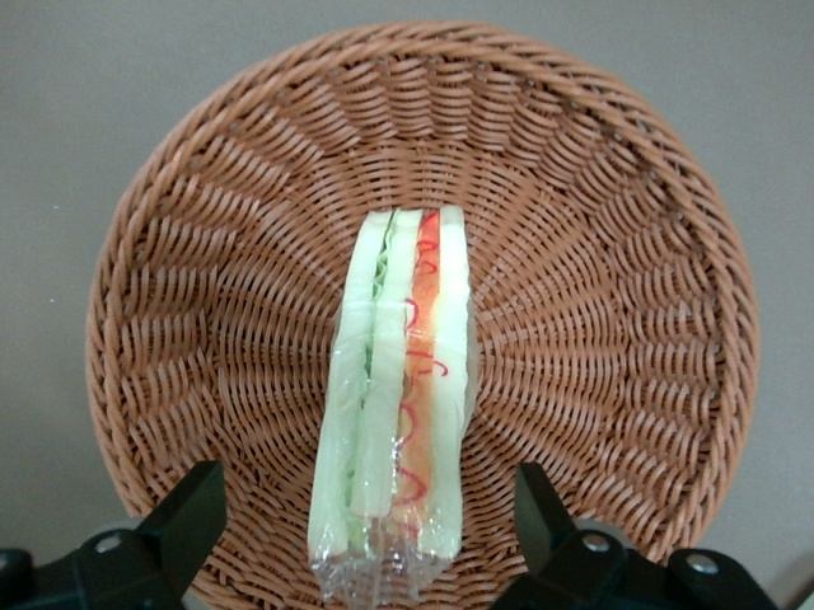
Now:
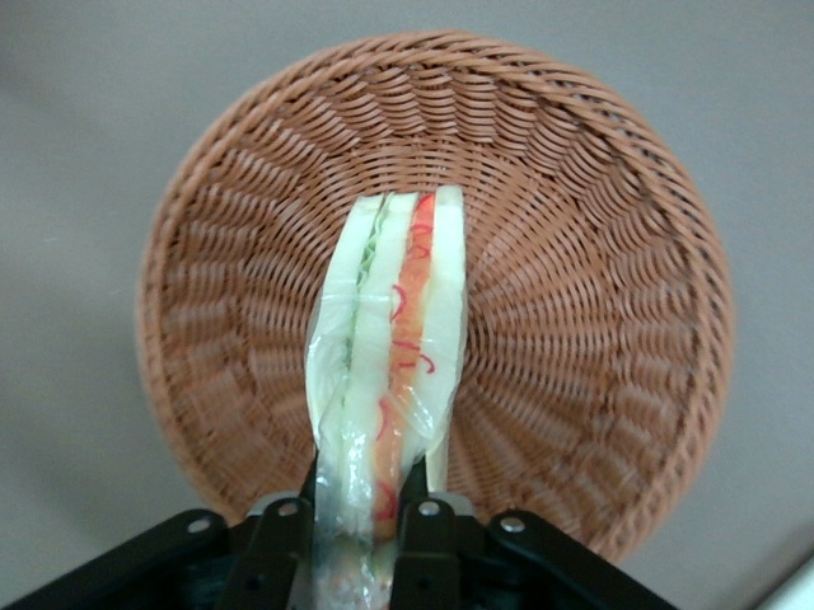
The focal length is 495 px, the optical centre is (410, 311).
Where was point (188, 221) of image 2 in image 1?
[159, 217]
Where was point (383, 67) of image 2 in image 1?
[400, 57]
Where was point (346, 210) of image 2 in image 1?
[341, 215]
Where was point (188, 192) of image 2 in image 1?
[163, 182]
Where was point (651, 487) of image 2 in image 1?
[673, 520]
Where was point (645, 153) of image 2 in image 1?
[672, 165]
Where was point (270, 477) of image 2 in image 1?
[239, 518]
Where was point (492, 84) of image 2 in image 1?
[515, 85]
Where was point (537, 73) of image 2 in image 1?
[565, 75]
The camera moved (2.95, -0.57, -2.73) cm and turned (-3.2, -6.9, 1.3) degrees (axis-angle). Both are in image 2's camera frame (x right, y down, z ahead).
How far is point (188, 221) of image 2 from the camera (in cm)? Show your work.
Same point in image 1: (159, 217)
Lens distortion: small
With the camera's turn undone = (159, 217) rotated by (3.2, 6.9, -1.3) degrees = (225, 199)
Parallax in x = 225 - 188 = 37 px
Pixels from centre = 225 - 410 = -185 px
Depth = (focal length * move right - pixels from centre * move ahead) / parallax = (495 * 2.95 - (-185) * (-2.73)) / 37 = (1460.25 - 505.05) / 37 = 955.2 / 37 = 25.8 cm
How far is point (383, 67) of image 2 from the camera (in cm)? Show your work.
Same point in image 1: (400, 57)
Lens distortion: small
With the camera's turn undone = (400, 57) rotated by (3.2, 6.9, -1.3) degrees = (454, 19)
Parallax in x = 454 - 383 = 71 px
Pixels from centre = 454 - 410 = 44 px
Depth = (focal length * move right - pixels from centre * move ahead) / parallax = (495 * 2.95 - 44 * (-2.73)) / 71 = (1460.25 - (-120.12)) / 71 = 1580.37 / 71 = 22.3 cm
